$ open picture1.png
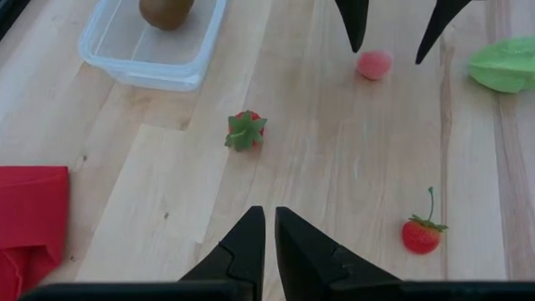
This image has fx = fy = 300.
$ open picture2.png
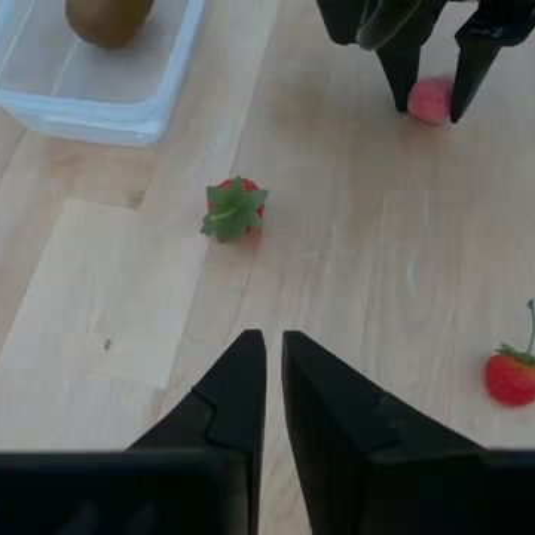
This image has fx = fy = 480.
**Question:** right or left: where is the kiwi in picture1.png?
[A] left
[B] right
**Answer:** [A] left

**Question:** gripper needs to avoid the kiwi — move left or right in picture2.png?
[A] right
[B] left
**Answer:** [A] right

